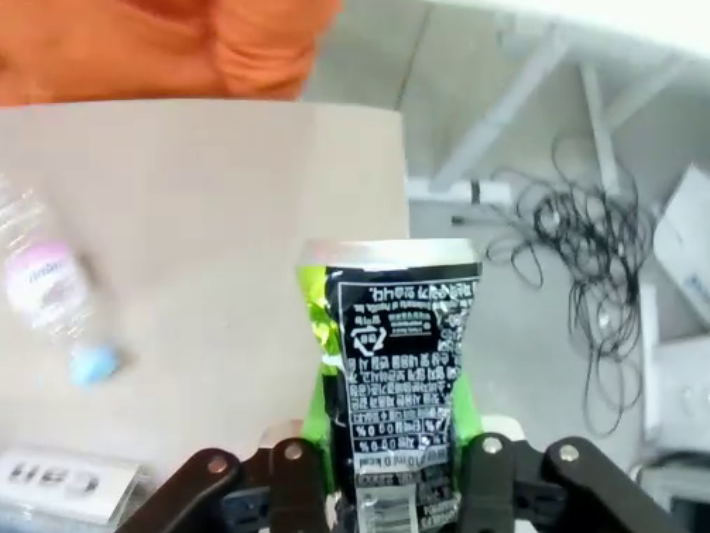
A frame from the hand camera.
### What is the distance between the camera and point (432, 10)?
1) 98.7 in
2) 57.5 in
2

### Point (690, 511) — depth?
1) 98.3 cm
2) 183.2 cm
1

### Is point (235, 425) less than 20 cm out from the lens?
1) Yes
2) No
2

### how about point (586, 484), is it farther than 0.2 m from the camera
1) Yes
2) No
2

